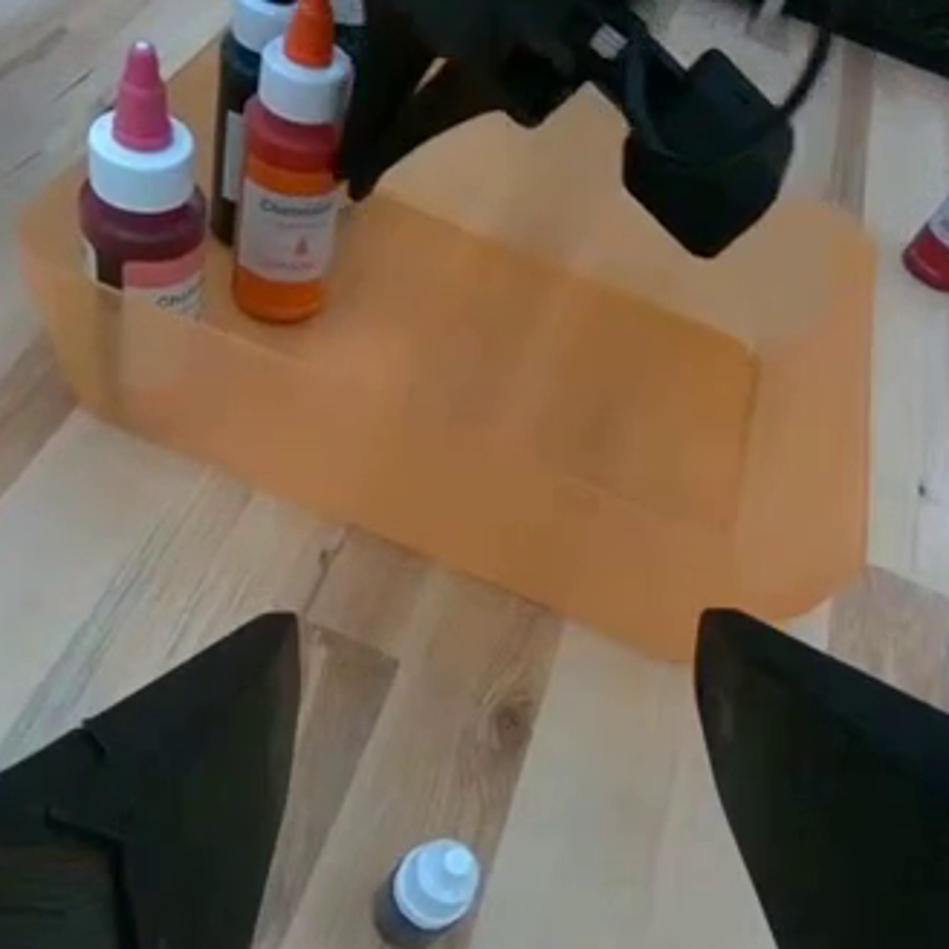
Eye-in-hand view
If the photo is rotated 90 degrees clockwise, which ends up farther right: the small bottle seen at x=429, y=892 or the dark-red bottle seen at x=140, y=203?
the dark-red bottle

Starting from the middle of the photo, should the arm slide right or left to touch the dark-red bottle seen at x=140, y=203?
left

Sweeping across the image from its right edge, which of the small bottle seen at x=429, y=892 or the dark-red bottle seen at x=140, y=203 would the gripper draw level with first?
the small bottle

